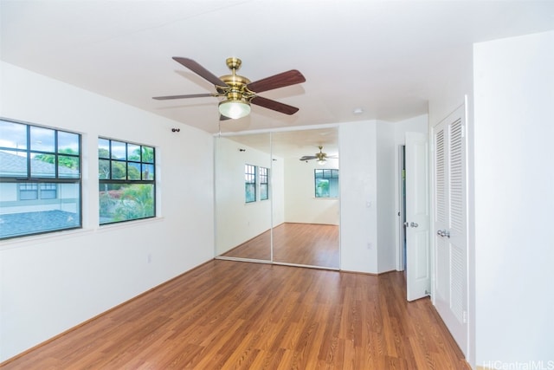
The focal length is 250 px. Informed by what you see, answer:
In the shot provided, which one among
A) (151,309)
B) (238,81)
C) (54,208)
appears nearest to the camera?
(238,81)

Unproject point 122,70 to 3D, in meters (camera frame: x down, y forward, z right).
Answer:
(-1.02, 2.25, -1.37)

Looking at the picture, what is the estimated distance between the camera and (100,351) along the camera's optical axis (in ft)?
7.33

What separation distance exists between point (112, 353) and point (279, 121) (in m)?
3.44

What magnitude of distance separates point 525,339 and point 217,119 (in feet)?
13.2

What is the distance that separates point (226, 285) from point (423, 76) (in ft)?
11.5

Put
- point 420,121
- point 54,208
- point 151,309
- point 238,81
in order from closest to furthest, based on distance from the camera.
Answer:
point 238,81 → point 54,208 → point 151,309 → point 420,121

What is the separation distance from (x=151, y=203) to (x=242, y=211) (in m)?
2.36

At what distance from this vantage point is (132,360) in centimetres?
212

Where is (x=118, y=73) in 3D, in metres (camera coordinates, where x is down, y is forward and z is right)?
(-1.02, 2.31, -1.45)

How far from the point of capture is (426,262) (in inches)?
127

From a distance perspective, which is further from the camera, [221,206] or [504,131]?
[221,206]

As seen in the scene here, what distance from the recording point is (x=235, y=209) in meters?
5.51

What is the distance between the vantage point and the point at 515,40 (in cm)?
180

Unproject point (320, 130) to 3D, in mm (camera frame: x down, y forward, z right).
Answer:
(-968, 4496, 776)

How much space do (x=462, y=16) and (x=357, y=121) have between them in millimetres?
2619

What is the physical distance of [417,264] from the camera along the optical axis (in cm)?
315

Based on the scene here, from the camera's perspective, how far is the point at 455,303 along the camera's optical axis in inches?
90.5

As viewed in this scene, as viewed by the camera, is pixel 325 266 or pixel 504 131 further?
pixel 325 266

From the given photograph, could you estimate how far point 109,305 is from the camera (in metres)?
2.93

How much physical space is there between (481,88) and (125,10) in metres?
2.44

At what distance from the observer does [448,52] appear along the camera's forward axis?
1.95m
